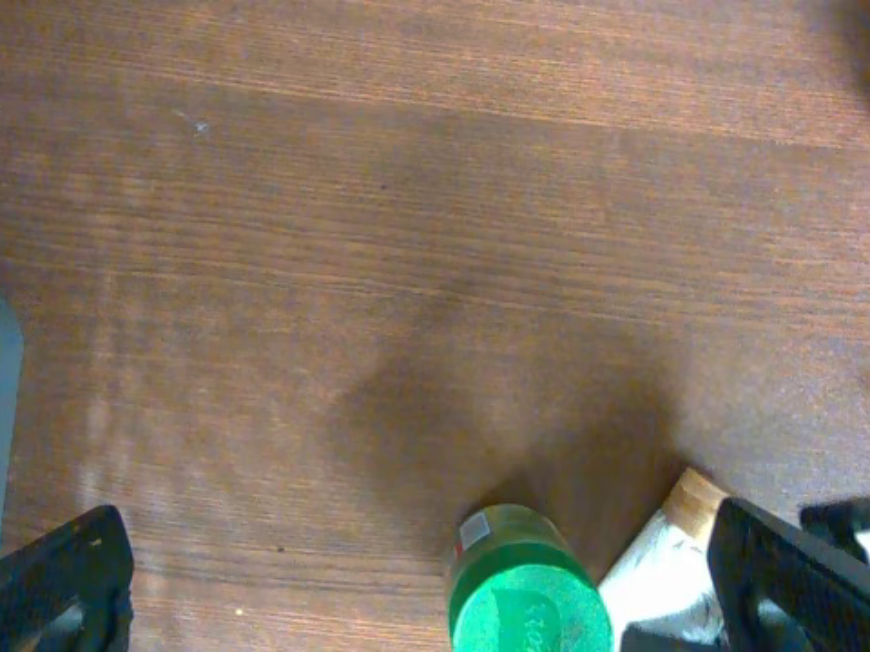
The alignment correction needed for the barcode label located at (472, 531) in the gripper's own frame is 25 millimeters right and 145 millimeters down.
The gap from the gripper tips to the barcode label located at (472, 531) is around 206 millimeters.
